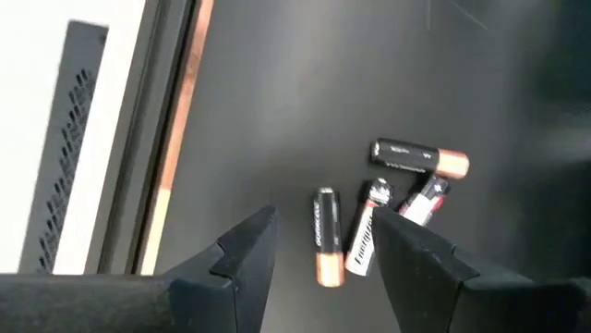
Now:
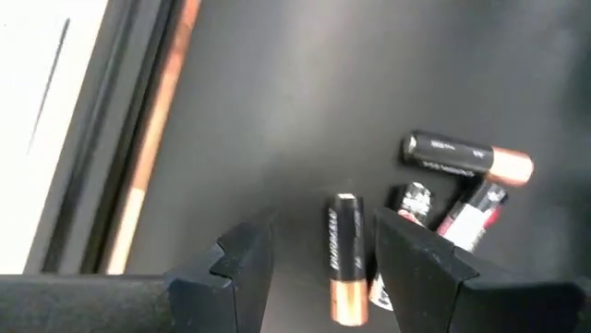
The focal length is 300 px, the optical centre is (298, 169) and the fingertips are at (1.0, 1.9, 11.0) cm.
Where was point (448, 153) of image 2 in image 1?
[404, 155]
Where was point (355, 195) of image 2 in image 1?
[333, 190]
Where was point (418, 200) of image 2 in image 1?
[381, 192]
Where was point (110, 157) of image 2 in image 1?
[146, 164]
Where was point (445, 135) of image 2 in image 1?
[402, 142]
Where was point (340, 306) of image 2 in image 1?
[323, 273]
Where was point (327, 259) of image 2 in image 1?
[313, 238]
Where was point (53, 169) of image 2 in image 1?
[103, 176]
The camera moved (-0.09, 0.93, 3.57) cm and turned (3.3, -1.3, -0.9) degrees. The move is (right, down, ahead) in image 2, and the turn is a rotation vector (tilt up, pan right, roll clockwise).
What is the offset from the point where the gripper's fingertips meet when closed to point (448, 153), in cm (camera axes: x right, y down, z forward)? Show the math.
In image 1: (404, 155)
Lens distortion: small
Corrected for the turn = (404, 155) rotated by (-3.3, 1.3, 0.9) degrees = (412, 174)
Parallax in x = 412 - 448 = -36 px
Pixels from centre = 412 - 298 = 114 px
Depth = (focal length · move right - pixels from centre · move ahead) / parallax = (300 · (-0.09) - 114 · 3.57) / (-36) = (-27 - 406.98) / (-36) = -433.98 / (-36) = 12.1 cm
Right of the camera = (x - centre x) · depth / focal length = (448 - 298) · 12.1 / 300 = 6.0 cm
Down from the camera = (y - centre y) · depth / focal length = (153 - 169) · 12.1 / 300 = -0.6 cm
Offset = (right, down, depth) - fingertips = (6.0, -0.6, 12.1) - (1.0, 1.9, 11.0) = (5.0, -2.5, 1.1) cm
Between the fingers? no
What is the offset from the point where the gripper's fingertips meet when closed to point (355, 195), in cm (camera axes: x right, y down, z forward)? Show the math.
In image 1: (333, 190)
Lens distortion: small
Corrected for the turn = (333, 190) rotated by (-3.3, 1.3, 0.9) degrees = (340, 208)
Parallax in x = 340 - 355 = -15 px
Pixels from centre = 340 - 298 = 42 px
Depth = (focal length · move right - pixels from centre · move ahead) / parallax = (300 · (-0.09) - 42 · 3.57) / (-15) = (-27 - 149.94) / (-15) = -176.94 / (-15) = 11.8 cm
Right of the camera = (x - centre x) · depth / focal length = (355 - 298) · 11.8 / 300 = 2.2 cm
Down from the camera = (y - centre y) · depth / focal length = (195 - 169) · 11.8 / 300 = 1.0 cm
Offset = (right, down, depth) - fingertips = (2.2, 1.0, 11.8) - (1.0, 1.9, 11.0) = (1.2, -0.9, 0.8) cm
Between the fingers? maybe
